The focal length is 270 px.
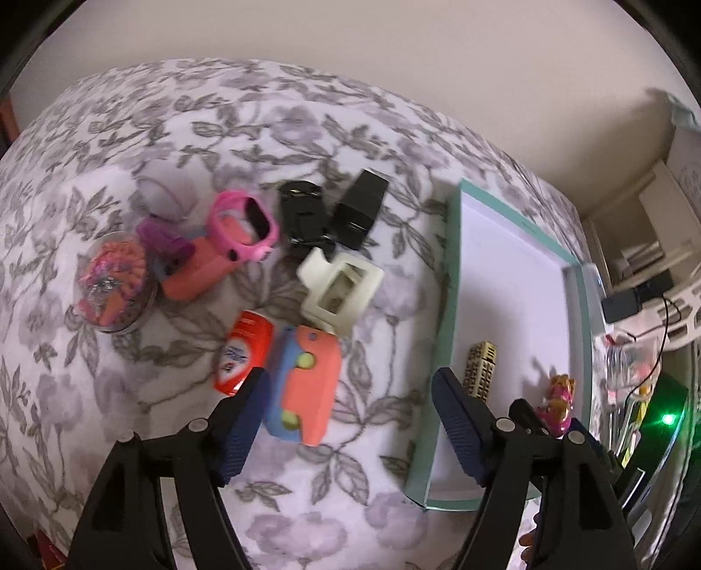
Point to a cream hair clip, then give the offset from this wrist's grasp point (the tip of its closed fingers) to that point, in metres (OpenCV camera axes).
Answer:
(340,292), offset (-0.005, -0.040, 0.039)

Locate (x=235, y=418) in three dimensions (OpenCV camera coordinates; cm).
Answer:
(-3.7, 3.8, 7.6)

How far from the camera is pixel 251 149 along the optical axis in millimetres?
218

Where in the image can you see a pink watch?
(246, 226)

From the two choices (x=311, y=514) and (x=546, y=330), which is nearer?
(x=311, y=514)

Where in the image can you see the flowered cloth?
(110, 386)

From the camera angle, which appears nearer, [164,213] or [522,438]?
[522,438]

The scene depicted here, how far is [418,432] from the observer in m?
0.17

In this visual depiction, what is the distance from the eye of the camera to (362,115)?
276 millimetres

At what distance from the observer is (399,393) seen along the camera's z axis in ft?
0.59

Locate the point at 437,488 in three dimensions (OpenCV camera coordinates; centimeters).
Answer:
(6.7, 14.1, 16.0)

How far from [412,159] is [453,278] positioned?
6.33 inches

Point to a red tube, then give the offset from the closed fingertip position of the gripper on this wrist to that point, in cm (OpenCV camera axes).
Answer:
(243, 351), offset (-6.0, -0.6, 1.3)

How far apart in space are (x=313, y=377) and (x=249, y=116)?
0.898 feet

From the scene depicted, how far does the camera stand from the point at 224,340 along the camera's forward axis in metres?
0.16

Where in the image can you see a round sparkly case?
(116, 290)

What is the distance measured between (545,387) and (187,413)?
1.053 ft

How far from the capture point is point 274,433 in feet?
0.44

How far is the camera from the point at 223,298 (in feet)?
0.56

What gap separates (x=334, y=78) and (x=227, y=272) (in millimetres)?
355

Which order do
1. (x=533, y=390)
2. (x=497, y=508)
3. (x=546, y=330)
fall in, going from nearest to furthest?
(x=497, y=508), (x=533, y=390), (x=546, y=330)

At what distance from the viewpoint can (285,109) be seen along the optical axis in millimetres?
244
